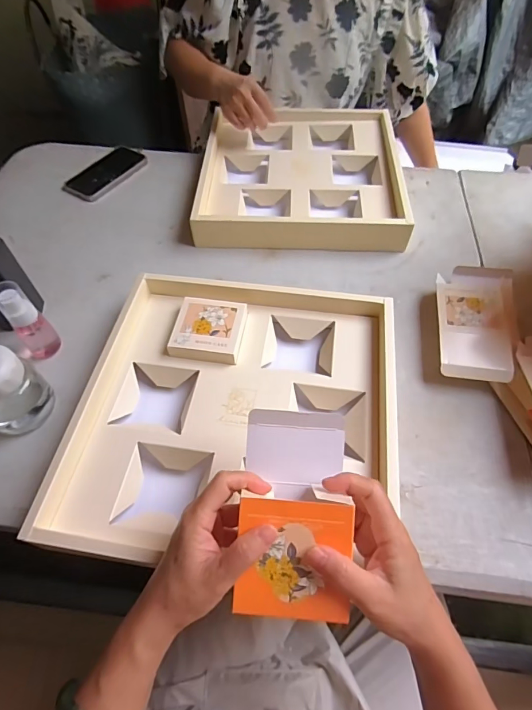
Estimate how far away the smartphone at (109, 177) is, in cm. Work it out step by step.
Edge pixels: (73, 196), (139, 151)
Physical size across the line of sight ≈ 15.1 cm
Size in the image = √((139 - 73)² + (196 - 151)²) = 80 px
Focal length ≈ 400 px
Depth = focal length · physical size / size in the image = 400 · 15.1 / 80 = 75.5 cm
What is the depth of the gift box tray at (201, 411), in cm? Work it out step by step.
Edge pixels: (28, 509), (399, 509)
Physical size across the line of sight ≈ 43.4 cm
Size in the image = 399 - 28 = 371 px
Depth = focal length · physical size / size in the image = 400 · 43.4 / 371 = 46.8 cm
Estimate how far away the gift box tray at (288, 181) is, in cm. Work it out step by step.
Edge pixels: (191, 209), (413, 216)
Physical size across the line of sight ≈ 40.5 cm
Size in the image = √((413 - 191)² + (216 - 209)²) = 222 px
Depth = focal length · physical size / size in the image = 400 · 40.5 / 222 = 73.0 cm
